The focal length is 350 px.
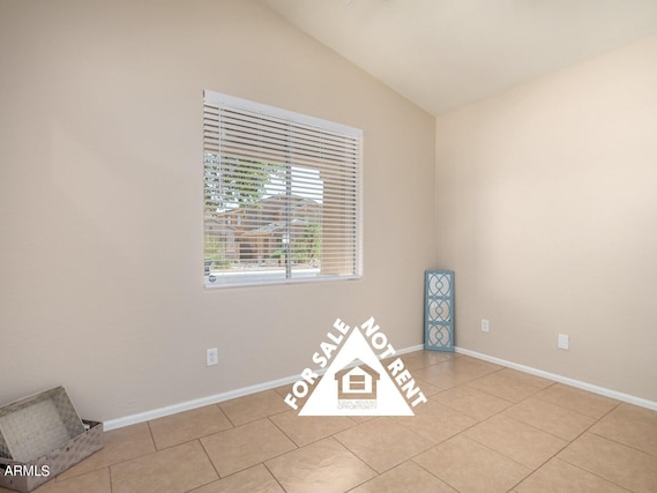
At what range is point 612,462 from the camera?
1.90m

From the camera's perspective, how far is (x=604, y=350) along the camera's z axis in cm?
275

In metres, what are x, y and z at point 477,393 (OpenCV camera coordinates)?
(1.21, 1.19, 2.83)

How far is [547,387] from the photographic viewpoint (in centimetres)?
291

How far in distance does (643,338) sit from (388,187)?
2422 millimetres

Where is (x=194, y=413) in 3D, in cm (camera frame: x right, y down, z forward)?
(-94, 118, 251)

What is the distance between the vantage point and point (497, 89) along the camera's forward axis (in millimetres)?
3369

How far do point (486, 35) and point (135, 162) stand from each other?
9.05 feet

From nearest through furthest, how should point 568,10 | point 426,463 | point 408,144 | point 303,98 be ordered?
point 426,463
point 568,10
point 303,98
point 408,144

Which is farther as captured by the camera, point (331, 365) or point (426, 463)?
point (331, 365)

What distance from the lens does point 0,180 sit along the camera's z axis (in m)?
1.99

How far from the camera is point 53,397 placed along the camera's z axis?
6.91 feet

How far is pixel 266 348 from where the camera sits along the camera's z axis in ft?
9.54

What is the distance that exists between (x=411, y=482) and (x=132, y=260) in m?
2.12

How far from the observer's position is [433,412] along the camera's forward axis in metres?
2.50

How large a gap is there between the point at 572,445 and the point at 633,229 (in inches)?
64.2

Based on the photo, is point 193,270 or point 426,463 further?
point 193,270

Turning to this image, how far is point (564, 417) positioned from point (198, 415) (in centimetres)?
255

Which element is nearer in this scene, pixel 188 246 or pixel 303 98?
pixel 188 246

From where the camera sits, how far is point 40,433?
6.48 feet

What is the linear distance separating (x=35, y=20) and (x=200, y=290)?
1857mm

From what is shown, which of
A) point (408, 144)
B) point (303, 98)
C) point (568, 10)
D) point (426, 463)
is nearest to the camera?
point (426, 463)

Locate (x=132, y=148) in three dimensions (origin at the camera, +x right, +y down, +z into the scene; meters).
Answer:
(-1.28, -0.64, 2.34)
